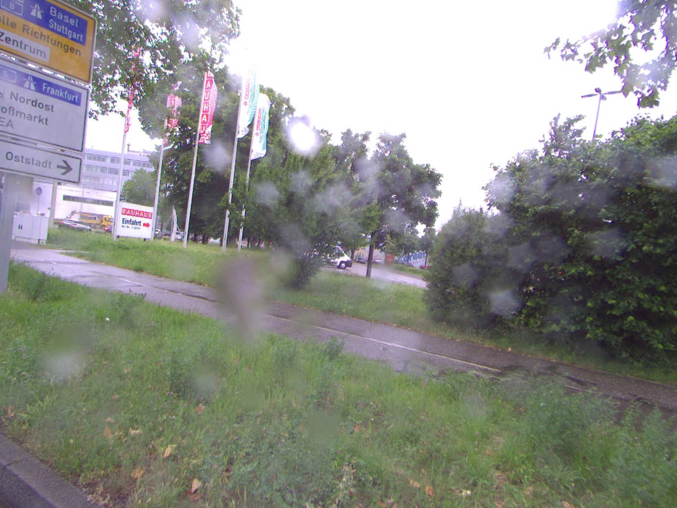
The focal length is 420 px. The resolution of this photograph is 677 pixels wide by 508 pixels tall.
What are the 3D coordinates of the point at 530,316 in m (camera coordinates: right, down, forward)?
(4.23, 1.34, 9.28)

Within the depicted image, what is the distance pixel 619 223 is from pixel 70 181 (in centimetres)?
1014

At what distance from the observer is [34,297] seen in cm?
670

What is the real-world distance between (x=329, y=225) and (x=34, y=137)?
781 centimetres

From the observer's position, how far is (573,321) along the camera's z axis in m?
8.26

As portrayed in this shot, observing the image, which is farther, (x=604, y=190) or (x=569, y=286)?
(x=569, y=286)

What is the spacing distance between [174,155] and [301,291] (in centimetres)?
4168

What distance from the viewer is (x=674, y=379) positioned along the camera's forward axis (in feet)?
23.8

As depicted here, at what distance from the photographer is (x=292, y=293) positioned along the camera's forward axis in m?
12.0

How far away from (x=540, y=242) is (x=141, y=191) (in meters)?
8.34

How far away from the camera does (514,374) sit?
934cm

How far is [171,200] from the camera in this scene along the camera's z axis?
5104 centimetres

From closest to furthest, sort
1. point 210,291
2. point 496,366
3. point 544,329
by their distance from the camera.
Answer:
point 496,366, point 544,329, point 210,291

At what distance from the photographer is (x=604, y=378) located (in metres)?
7.08

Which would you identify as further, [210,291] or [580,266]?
[210,291]

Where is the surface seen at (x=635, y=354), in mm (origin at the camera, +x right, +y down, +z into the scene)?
(5614, 1839, 8008)

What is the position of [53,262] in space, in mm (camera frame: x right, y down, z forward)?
(-9526, 281, 13659)

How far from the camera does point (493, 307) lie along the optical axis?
945cm

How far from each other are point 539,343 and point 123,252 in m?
16.3

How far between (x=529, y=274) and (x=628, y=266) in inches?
84.3

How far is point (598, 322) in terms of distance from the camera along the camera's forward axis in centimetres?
791

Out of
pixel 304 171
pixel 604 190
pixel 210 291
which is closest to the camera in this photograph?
pixel 604 190

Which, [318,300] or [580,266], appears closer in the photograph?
[580,266]
